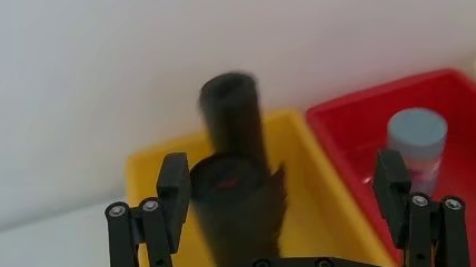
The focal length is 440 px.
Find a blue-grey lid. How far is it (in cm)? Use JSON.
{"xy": [417, 131], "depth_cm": 38.9}
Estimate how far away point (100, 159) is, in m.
0.439
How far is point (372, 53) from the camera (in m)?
0.474
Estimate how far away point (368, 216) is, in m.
0.343
